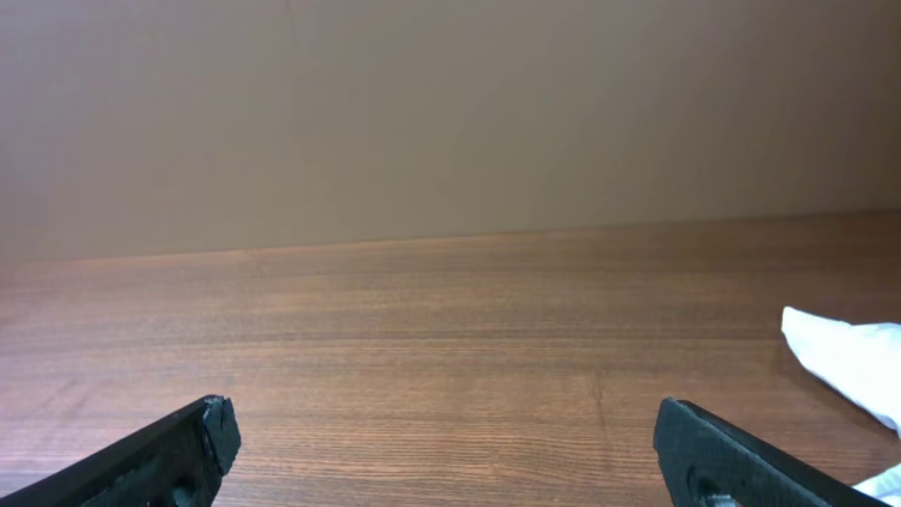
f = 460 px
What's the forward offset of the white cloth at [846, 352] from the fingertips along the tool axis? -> about 19 cm
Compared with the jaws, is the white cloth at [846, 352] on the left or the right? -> right
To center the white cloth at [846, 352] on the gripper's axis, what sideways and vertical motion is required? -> right 28 cm and down 12 cm
